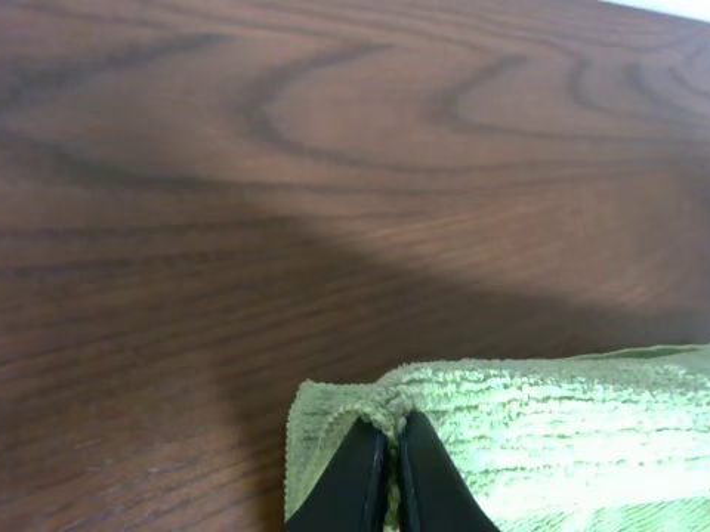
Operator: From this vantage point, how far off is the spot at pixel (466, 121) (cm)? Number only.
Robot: 26.9
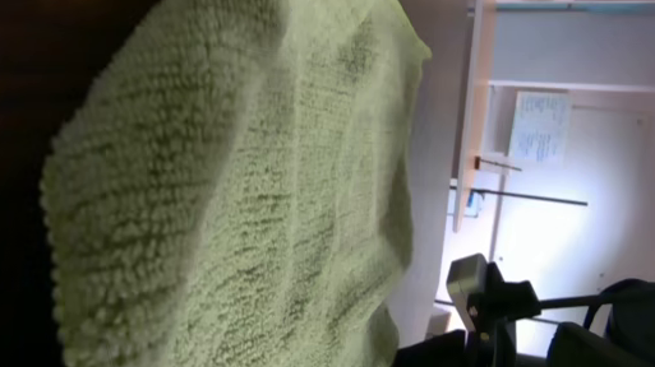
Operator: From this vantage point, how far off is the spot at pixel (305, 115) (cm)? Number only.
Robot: 14.9
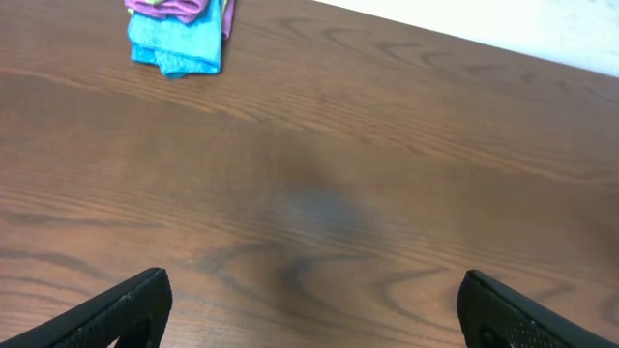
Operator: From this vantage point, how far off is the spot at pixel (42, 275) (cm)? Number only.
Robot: 32.0
